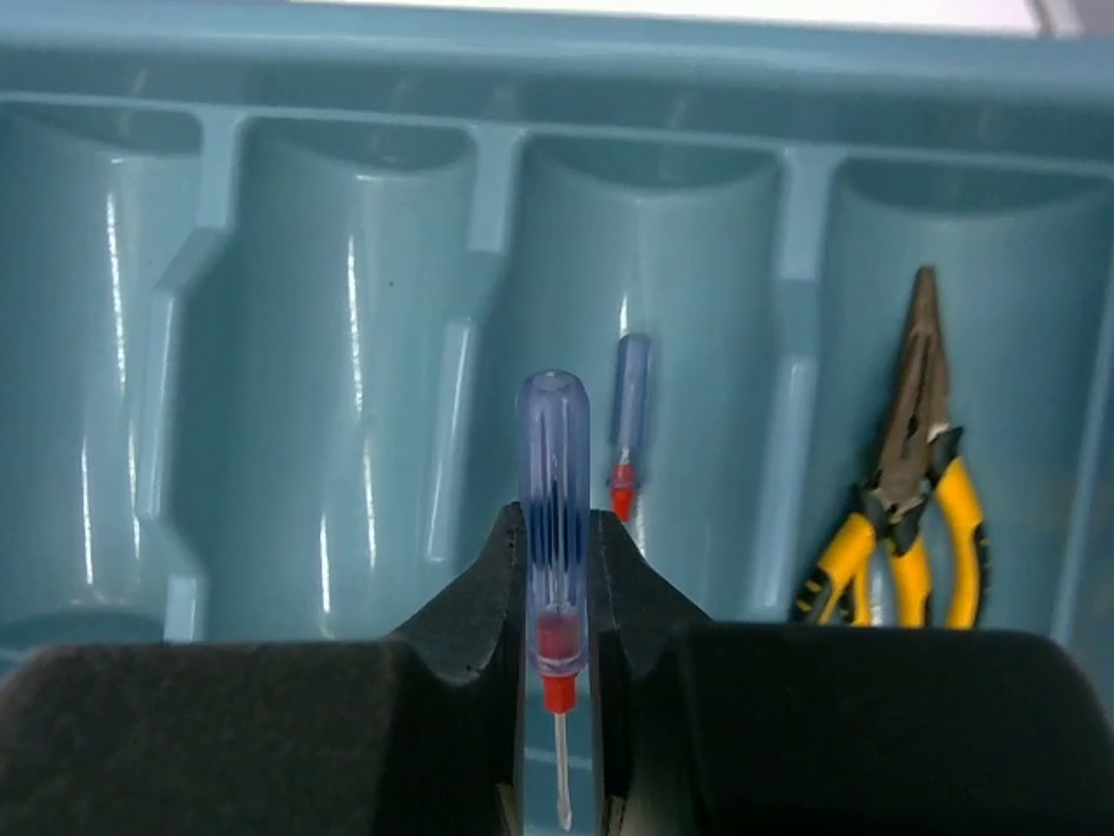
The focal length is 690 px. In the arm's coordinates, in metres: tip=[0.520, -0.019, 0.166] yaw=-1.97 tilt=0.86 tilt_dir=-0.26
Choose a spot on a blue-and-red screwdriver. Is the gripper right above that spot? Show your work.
Blue-and-red screwdriver: pixel (554, 498)
Going straight down, the gripper lands at: (556, 530)
Offset right in the image ≈ 0.000 m
Offset up in the image ≈ 0.006 m
Image right, in the arm's axes = (cos(yaw), sin(yaw)) = (cos(-1.97), sin(-1.97)) = (-0.389, -0.921)
Image up, in the arm's axes = (-sin(yaw), cos(yaw)) = (0.921, -0.389)
Move = offset right × image right + offset up × image up = 0.000 × (-0.389, -0.921) + 0.006 × (0.921, -0.389) = (0.006, -0.002) m
Target = tip + move = (0.520, -0.019) + (0.006, -0.002) = (0.526, -0.021) m
Distance to move = √(0.006² + (-0.002)²) = 0.006 m
Lined up (within 0.02 m)? 0.006 < 0.02, so yes
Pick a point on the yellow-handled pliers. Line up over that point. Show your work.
Yellow-handled pliers: pixel (905, 516)
Going straight down, the gripper lands at: (556, 530)
Offset right in the image ≈ 0.121 m
Offset up in the image ≈ -0.016 m, after correcting for the viewing angle (in raw pixels, the point is above the landing spot)
Image right, in the arm's axes = (cos(yaw), sin(yaw)) = (cos(-1.97), sin(-1.97)) = (-0.389, -0.921)
Image up, in the arm's axes = (-sin(yaw), cos(yaw)) = (0.921, -0.389)
Move = offset right × image right + offset up × image up = 0.121 × (-0.389, -0.921) + (-0.016) × (0.921, -0.389) = (-0.062, -0.105) m
Target = tip + move = (0.520, -0.019) + (-0.062, -0.105) = (0.458, -0.124) m
Distance to move = √((-0.062)² + (-0.105)²) = 0.122 m
Lined up already (within 0.02 m)? 0.122 ≥ 0.02, so no
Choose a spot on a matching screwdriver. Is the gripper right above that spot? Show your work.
Matching screwdriver: pixel (630, 410)
Going straight down, the gripper lands at: (556, 530)
Offset right in the image ≈ 0.008 m
Offset up in the image ≈ 0.028 m
Image right, in the arm's axes = (cos(yaw), sin(yaw)) = (cos(-1.97), sin(-1.97)) = (-0.389, -0.921)
Image up, in the arm's axes = (-sin(yaw), cos(yaw)) = (0.921, -0.389)
Move = offset right × image right + offset up × image up = 0.008 × (-0.389, -0.921) + 0.028 × (0.921, -0.389) = (0.023, -0.018) m
Target = tip + move = (0.520, -0.019) + (0.023, -0.018) = (0.543, -0.037) m
Distance to move = √(0.023² + (-0.018)²) = 0.029 m
Lined up (within 0.02 m)? 0.029 ≥ 0.02, so no
